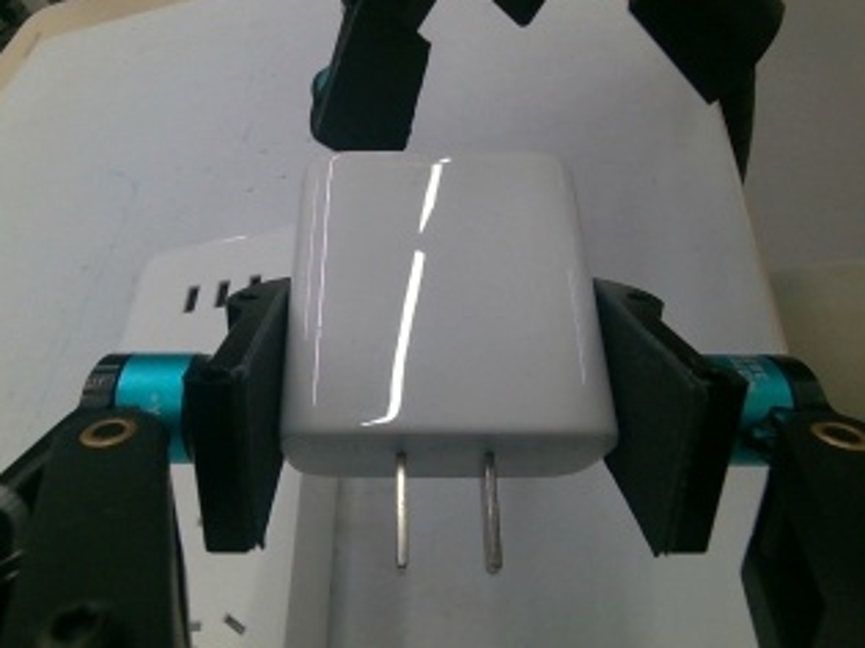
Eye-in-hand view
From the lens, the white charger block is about 7.7 centimeters away.
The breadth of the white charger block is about 4.2 centimeters.
